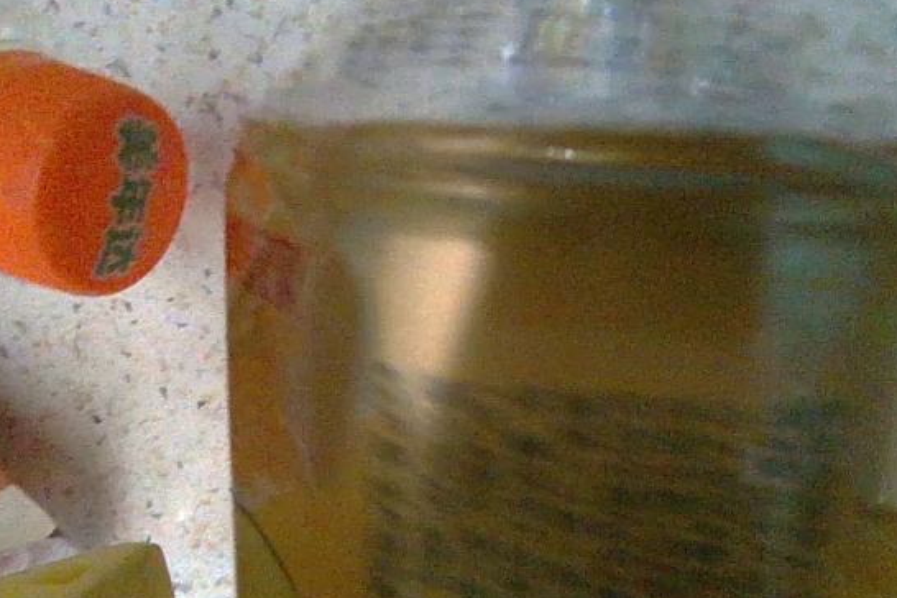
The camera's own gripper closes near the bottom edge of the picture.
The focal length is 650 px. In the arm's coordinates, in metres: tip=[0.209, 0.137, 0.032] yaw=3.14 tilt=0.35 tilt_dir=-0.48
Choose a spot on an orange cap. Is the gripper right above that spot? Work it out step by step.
Orange cap: at (59, 165)
Where the gripper would land: (509, 497)
Offset right in the picture ≈ -0.047 m
Offset up in the picture ≈ 0.059 m
Picture right, in the arm's axes = (cos(yaw), sin(yaw)) = (cos(3.14), sin(3.14)) = (-1.000, 0.002)
Picture up, in the arm's axes = (-sin(yaw), cos(yaw)) = (-0.002, -1.000)
Move = offset right · picture right + offset up · picture up = -0.047 · (-1.000, 0.002) + 0.059 · (-0.002, -1.000) = (0.047, -0.059) m
Target = tip + move = (0.209, 0.137) + (0.047, -0.059) = (0.256, 0.078) m
Length of the move = √(0.047² + (-0.059)²) = 0.075 m
Lined up (within 0.02 m)? 0.075 ≥ 0.02, so no
